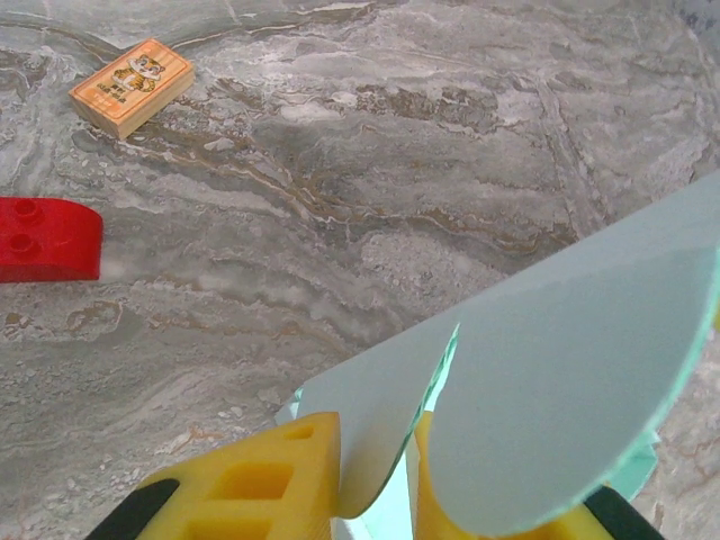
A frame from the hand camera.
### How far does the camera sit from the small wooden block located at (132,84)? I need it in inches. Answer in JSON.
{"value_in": 9}

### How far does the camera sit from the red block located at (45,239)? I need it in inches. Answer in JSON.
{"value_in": 7}

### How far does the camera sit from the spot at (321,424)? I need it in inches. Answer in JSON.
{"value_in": 3}

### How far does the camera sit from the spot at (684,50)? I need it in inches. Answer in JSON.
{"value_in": 19}

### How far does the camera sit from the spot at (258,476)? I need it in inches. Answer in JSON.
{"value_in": 3}

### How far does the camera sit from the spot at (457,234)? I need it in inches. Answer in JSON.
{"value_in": 11}

